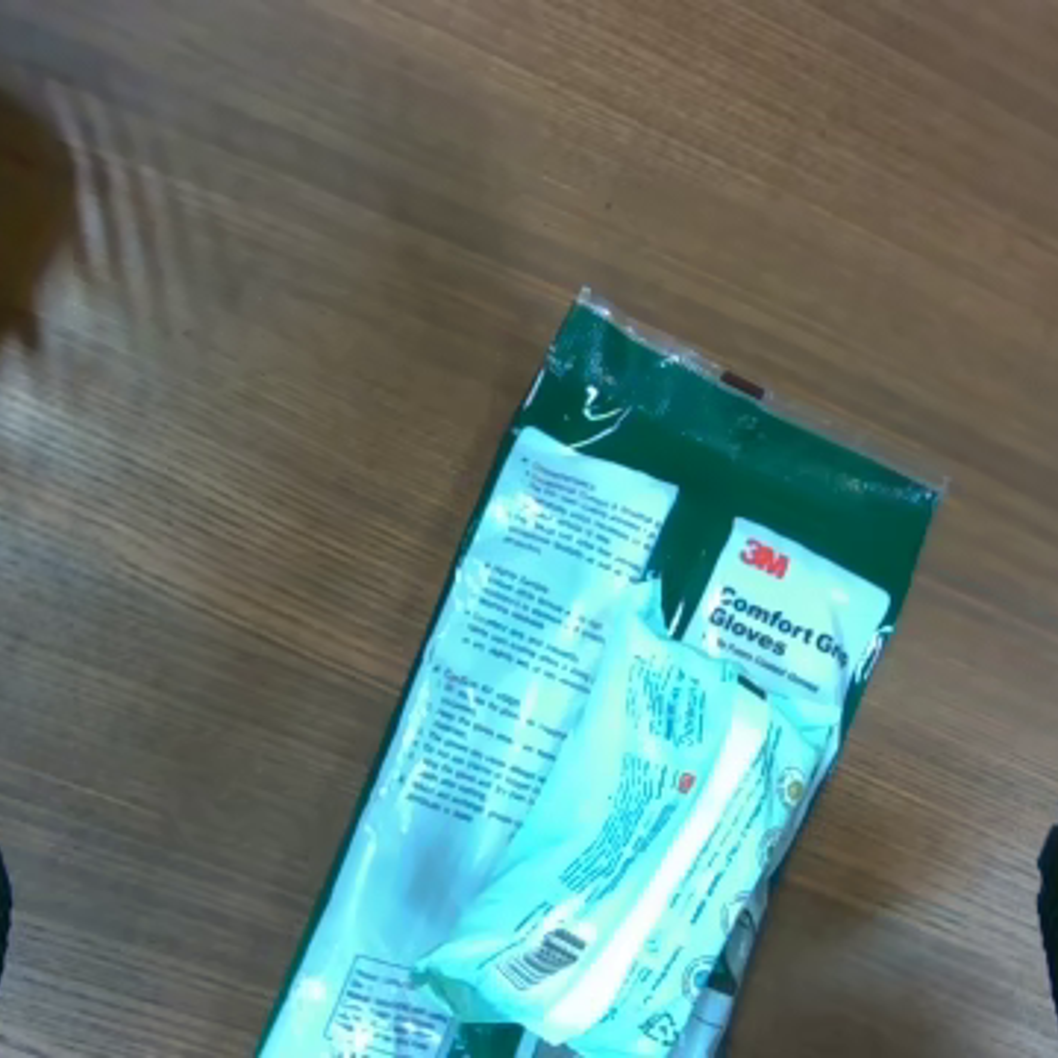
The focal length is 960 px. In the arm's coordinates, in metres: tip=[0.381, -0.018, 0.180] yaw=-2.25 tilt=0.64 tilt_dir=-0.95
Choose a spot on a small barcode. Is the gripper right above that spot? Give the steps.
Small barcode: pixel (553, 956)
Going straight down, the gripper lands at: (415, 746)
Error right in the image ≈ 0.034 m
Error up in the image ≈ -0.051 m
Image right, in the arm's axes = (cos(yaw), sin(yaw)) = (cos(-2.25), sin(-2.25)) = (-0.628, -0.778)
Image up, in the arm's axes = (-sin(yaw), cos(yaw)) = (0.778, -0.628)
Move = error right × image right + error up × image up = 0.034 × (-0.628, -0.778) + (-0.051) × (0.778, -0.628) = (-0.061, 0.006) m
Goal = tip + move = (0.381, -0.018) + (-0.061, 0.006) = (0.320, -0.012) m
Distance to move = √((-0.061)² + 0.006²) = 0.061 m
Lined up (within 0.02 m)? 0.061 ≥ 0.02, so no
